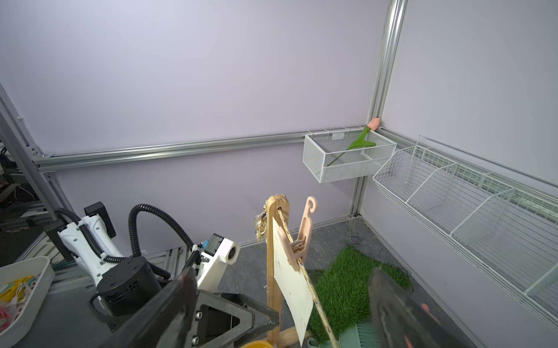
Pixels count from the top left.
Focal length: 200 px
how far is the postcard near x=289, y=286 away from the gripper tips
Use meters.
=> 0.198 metres.
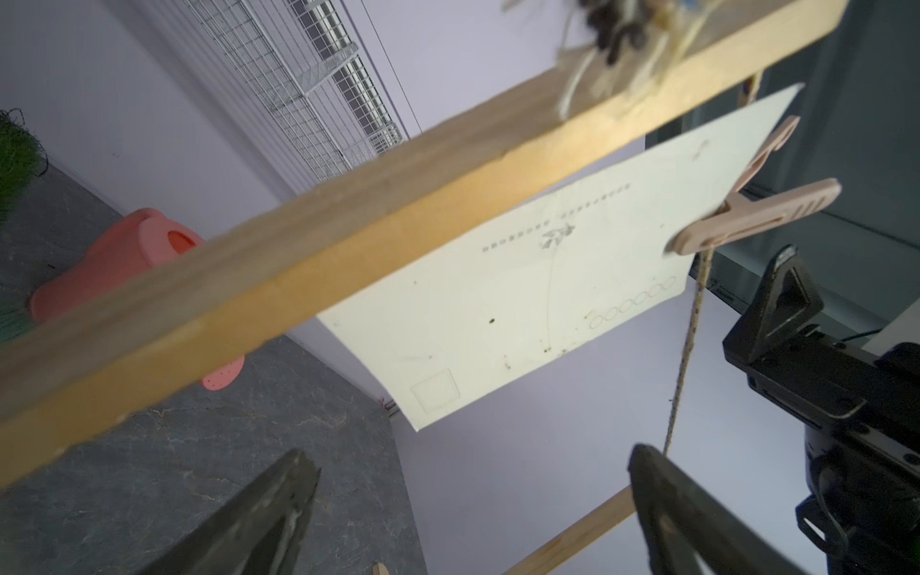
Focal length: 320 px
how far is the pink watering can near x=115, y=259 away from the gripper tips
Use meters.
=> 0.375 metres.
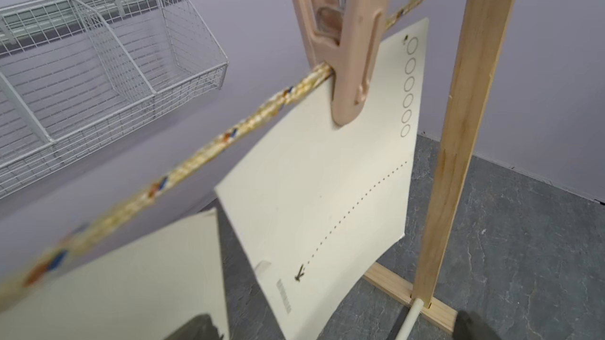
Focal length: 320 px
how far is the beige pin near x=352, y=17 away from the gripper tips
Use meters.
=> 0.084 metres.
